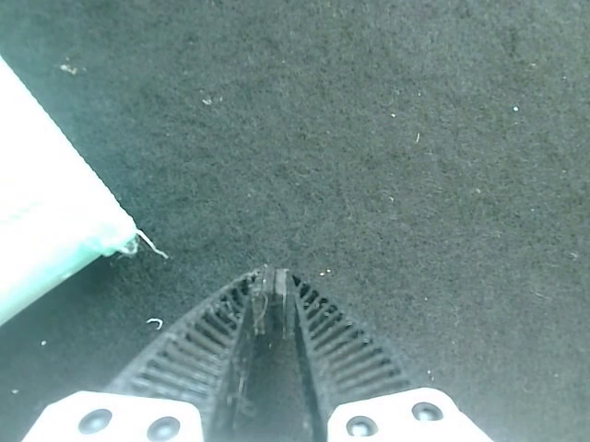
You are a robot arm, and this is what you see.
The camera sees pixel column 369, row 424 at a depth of 3.0 inches.
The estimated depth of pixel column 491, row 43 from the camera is 6.9 inches.
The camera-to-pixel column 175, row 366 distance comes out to 3.6 inches.
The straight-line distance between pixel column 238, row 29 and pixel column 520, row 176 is 5.0 inches.
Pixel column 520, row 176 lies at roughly 6.6 inches from the camera.
